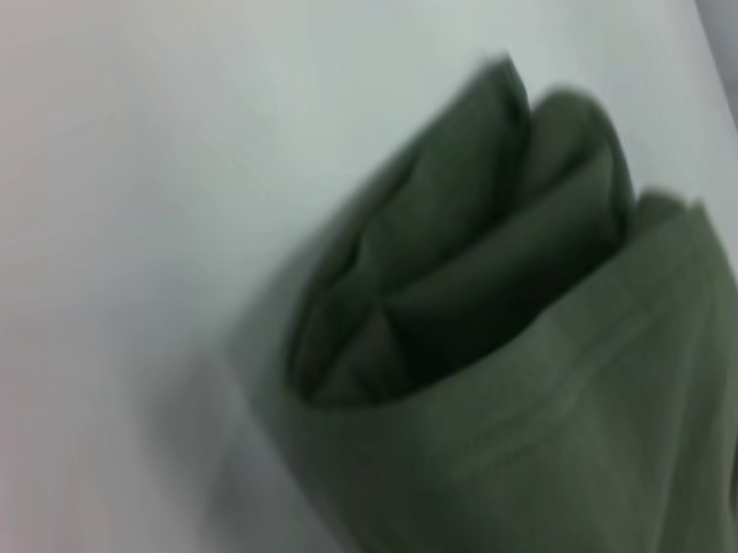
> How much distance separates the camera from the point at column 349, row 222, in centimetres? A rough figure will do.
26cm
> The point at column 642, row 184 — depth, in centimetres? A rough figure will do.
45cm
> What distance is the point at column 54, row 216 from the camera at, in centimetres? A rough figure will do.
18cm
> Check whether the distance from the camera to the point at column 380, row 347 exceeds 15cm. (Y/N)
Y
